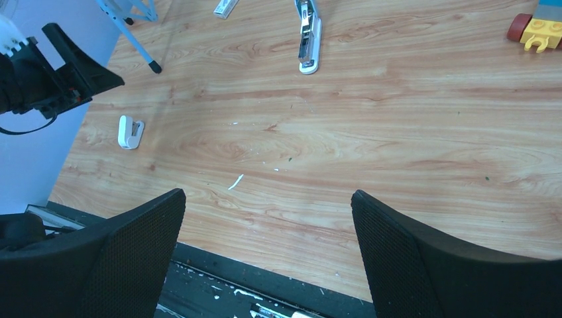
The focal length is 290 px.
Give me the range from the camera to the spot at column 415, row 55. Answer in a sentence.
I'd estimate 37.9 cm.
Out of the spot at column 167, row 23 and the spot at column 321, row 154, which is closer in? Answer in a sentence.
The spot at column 321, row 154 is in front.
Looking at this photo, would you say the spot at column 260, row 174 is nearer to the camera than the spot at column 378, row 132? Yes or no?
no
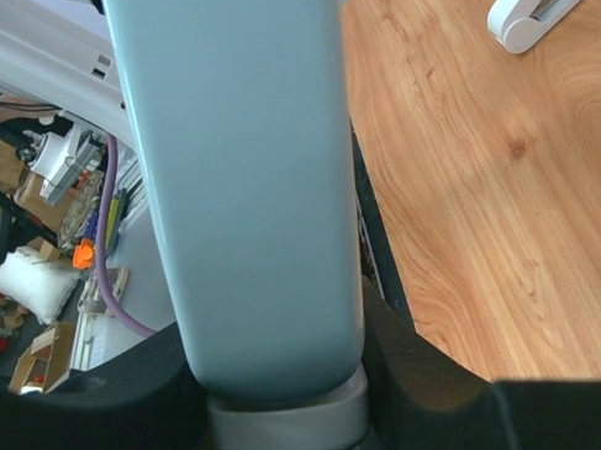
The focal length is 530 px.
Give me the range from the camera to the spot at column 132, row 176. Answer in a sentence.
I'd estimate 98.4 cm.
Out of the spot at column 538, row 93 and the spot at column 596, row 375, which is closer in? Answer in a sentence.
The spot at column 596, row 375 is in front.
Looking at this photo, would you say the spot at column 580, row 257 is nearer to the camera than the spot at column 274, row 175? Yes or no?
no
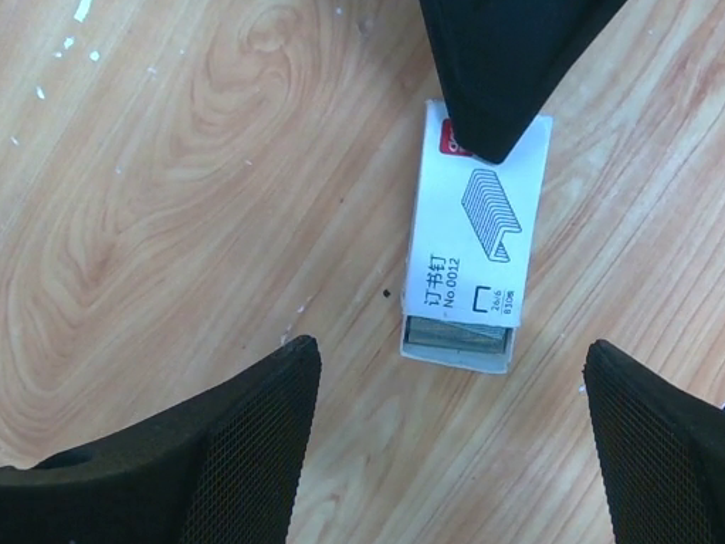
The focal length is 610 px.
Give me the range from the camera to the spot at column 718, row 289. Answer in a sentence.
I'd estimate 16.2 cm.
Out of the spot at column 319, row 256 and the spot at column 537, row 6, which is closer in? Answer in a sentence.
The spot at column 537, row 6 is in front.
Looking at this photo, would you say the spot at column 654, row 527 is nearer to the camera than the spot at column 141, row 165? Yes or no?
yes
